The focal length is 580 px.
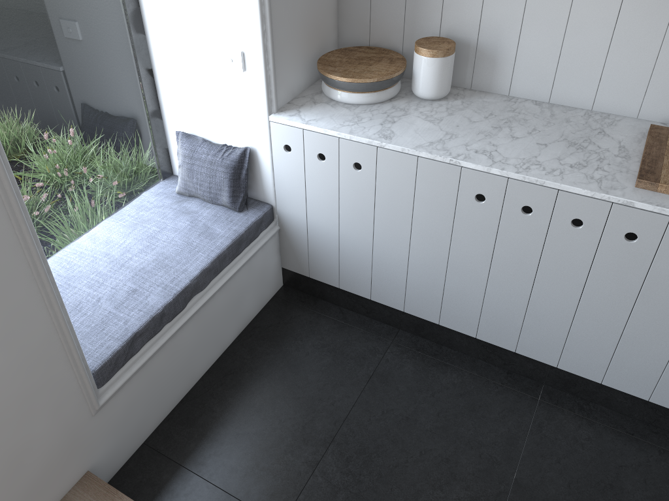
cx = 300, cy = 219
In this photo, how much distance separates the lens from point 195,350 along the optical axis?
7.37 ft

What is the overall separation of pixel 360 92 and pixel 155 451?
1538mm

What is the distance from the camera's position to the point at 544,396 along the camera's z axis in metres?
2.20

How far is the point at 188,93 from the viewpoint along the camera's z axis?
94.8 inches

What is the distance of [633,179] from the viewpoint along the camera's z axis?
177 centimetres

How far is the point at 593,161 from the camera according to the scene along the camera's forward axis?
1.87 meters

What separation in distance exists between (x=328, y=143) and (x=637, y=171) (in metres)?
1.02

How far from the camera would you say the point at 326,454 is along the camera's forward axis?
2040 mm

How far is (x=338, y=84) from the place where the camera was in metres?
2.24

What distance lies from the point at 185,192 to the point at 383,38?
1.07 m

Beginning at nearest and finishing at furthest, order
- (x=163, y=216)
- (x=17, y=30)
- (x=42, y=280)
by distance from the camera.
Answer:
(x=42, y=280), (x=17, y=30), (x=163, y=216)

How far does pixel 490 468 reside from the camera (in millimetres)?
1972

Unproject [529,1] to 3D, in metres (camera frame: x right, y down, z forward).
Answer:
(0.82, -0.78, 2.07)

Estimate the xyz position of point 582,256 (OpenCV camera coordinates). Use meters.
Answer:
(0.91, 0.12, 1.86)

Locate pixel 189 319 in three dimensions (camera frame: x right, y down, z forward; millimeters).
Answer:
(-414, 370, 2136)

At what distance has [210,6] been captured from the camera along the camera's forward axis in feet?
6.93

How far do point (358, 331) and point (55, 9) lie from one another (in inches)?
67.4

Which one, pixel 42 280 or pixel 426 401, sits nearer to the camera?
pixel 42 280

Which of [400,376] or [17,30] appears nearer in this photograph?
[17,30]

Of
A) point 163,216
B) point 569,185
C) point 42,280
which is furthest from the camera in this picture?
point 163,216

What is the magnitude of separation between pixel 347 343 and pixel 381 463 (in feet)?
1.83

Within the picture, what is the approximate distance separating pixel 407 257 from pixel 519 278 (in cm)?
42

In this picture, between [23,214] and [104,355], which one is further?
[104,355]
